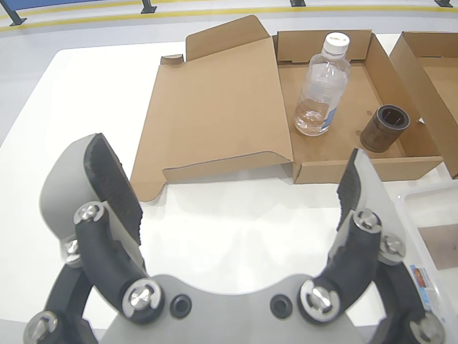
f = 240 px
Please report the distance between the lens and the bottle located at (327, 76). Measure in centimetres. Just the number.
32.5
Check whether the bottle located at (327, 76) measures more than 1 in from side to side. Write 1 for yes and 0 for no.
1
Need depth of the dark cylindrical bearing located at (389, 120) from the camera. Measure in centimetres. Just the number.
38.5
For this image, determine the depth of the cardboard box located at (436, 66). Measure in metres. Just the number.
0.525
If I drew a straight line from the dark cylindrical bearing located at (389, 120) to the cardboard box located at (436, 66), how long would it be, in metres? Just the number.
0.287
